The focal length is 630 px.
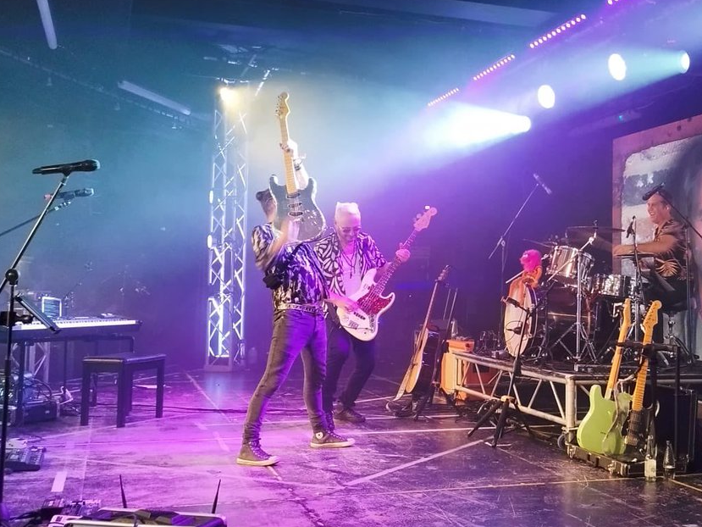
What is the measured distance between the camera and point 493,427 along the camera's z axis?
656 cm

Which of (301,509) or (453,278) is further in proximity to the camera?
(453,278)

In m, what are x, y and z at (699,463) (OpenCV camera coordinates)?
(2.74, 1.57, 5.18)

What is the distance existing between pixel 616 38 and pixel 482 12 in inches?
65.4

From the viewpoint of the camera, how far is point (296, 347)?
485cm

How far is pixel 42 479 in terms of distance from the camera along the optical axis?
4.27m

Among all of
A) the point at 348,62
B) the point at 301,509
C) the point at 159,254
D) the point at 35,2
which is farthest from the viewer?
the point at 159,254

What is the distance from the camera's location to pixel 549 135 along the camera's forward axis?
10.7 metres

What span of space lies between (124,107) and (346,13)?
5.39 meters

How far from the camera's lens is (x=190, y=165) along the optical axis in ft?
42.2

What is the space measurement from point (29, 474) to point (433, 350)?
4.46 metres

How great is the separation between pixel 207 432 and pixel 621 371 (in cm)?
394

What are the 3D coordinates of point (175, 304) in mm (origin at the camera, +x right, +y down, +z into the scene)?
(-3432, 802, 12198)

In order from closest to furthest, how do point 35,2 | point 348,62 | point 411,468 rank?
1. point 411,468
2. point 35,2
3. point 348,62

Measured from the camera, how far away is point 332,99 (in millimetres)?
11780

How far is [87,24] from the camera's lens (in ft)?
28.2

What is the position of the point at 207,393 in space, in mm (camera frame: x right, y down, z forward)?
(-1908, 1718, 8300)

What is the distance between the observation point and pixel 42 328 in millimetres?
5848

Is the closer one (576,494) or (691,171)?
(576,494)

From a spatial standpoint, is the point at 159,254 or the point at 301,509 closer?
the point at 301,509

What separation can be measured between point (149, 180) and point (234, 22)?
4991mm

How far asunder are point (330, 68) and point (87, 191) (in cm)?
711

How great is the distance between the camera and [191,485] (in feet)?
13.8
